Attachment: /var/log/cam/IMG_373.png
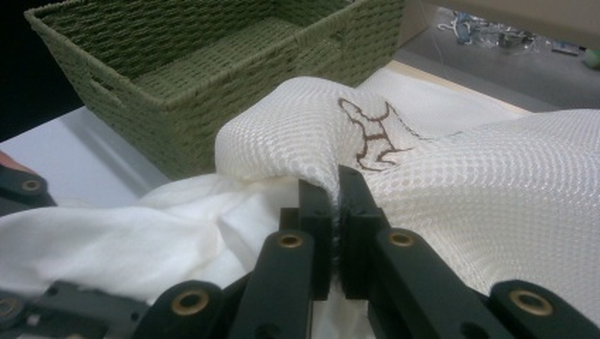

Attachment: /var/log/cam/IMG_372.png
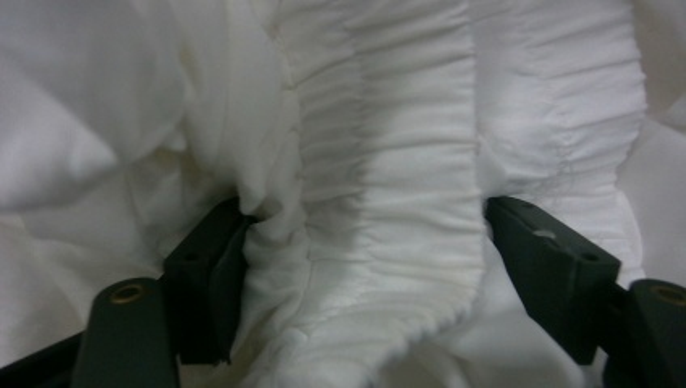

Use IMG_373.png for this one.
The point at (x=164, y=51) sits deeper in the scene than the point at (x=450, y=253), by 30.8 centimeters.
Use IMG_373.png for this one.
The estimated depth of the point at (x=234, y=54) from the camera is 47.7 centimeters.
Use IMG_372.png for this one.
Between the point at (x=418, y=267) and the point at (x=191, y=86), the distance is 6.5 centimeters.
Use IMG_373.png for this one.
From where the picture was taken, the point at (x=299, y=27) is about 53.5 centimeters away.
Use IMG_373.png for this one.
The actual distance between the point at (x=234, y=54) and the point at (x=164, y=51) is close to 10.0 centimeters.
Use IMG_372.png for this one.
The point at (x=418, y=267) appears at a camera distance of 7.8 centimeters.
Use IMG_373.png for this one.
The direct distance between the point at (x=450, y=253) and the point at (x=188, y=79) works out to 40.6 centimeters.
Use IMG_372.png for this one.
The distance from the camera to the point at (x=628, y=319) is 6.2 centimeters.
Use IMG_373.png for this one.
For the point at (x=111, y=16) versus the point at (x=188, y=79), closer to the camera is the point at (x=111, y=16).
